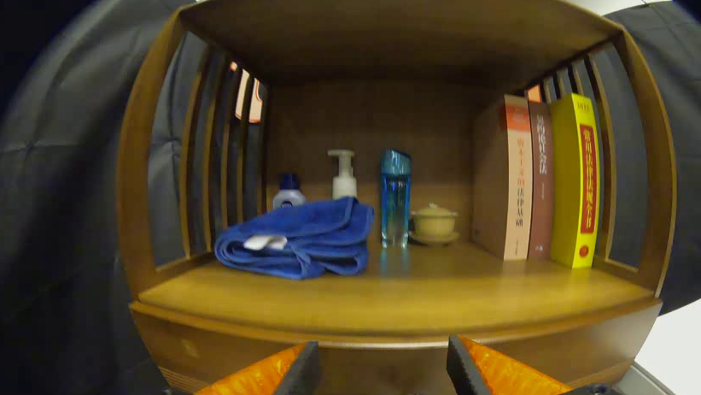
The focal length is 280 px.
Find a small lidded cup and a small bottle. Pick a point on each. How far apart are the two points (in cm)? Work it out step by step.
Small lidded cup: pixel (434, 222), depth ≈ 46.9 cm
Small bottle: pixel (289, 191), depth ≈ 50.6 cm
Difference in the image plane ≈ 27.4 cm
Depth difference = 50.6 - 46.9 = 3.7 cm
Distance = √(difference in the image plane² + depth difference²) = √(27.4² + 3.7²) = 27.6 cm
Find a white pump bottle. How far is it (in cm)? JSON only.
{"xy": [343, 173], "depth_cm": 50.9}
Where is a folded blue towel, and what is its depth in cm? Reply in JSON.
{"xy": [300, 241], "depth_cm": 30.8}
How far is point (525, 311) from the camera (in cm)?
21.4
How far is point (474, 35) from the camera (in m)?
0.301
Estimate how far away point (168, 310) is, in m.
0.195
